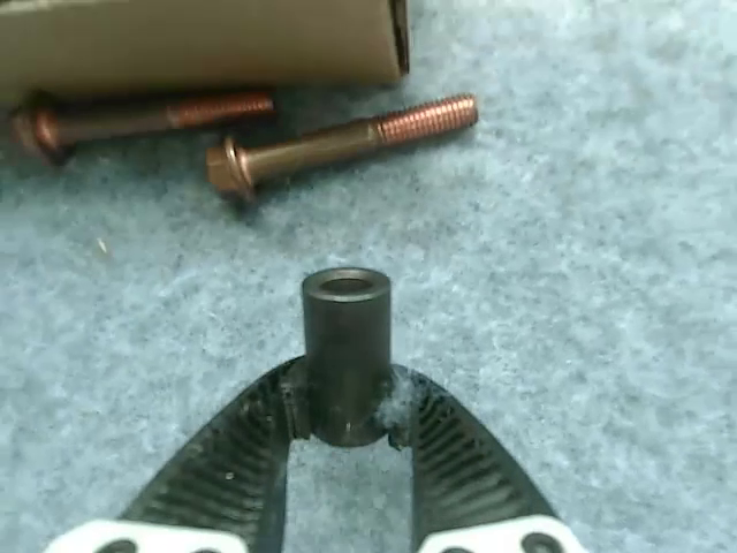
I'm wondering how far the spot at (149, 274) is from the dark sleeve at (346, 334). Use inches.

3.2

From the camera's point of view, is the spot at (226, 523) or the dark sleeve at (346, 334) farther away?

dark sleeve at (346, 334)

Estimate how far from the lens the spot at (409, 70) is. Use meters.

0.148

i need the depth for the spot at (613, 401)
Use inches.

5.5

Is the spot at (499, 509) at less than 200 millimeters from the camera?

Yes

